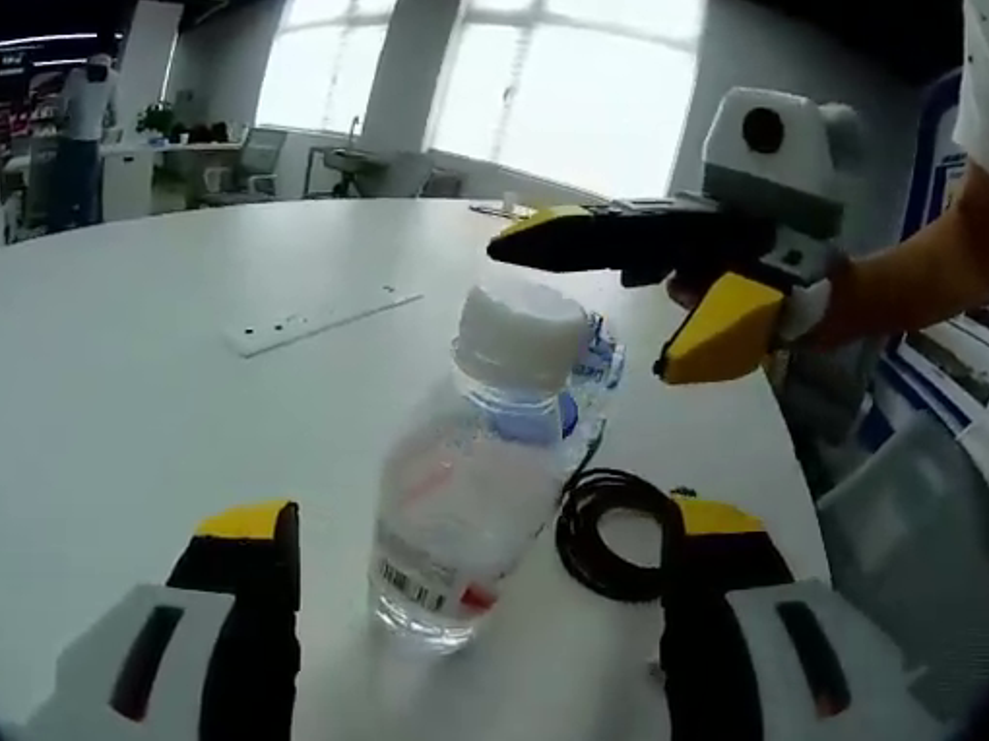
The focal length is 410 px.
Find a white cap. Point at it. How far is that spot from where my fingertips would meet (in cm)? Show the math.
Where the fingertips would meet: at (472, 482), depth ≈ 12.4 cm
White cap: at (522, 330), depth ≈ 9.1 cm
Ahead = object depth − fingertip depth = 9.1 − 12.4 = -3.3 cm
Right of the fingertips ≈ 1.2 cm
Down from the fingertips ≈ -4.9 cm
Straight-line distance = √(ahead² + right² + down²) = √((-3.3)² + 1.2² + (-4.9)²) = 6.0 cm
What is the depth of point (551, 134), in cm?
246.7
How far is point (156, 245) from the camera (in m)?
0.52
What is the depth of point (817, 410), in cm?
143.8
